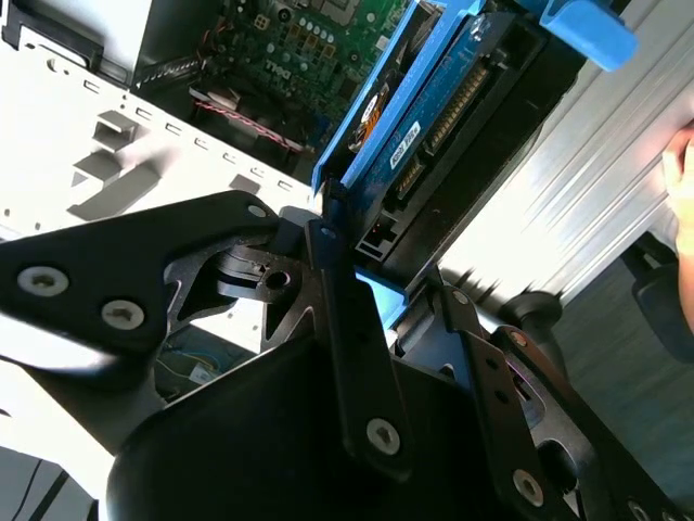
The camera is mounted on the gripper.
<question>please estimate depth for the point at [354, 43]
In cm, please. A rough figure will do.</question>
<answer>Roughly 41 cm.</answer>
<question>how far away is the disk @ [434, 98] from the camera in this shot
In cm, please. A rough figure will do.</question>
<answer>Roughly 12 cm.</answer>
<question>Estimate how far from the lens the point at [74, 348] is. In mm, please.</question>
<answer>Roughly 61 mm.</answer>
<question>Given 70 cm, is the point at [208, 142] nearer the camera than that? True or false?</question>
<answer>True.</answer>
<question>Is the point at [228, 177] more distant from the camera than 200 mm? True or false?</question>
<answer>True.</answer>
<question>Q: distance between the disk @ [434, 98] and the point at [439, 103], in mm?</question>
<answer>Roughly 4 mm.</answer>
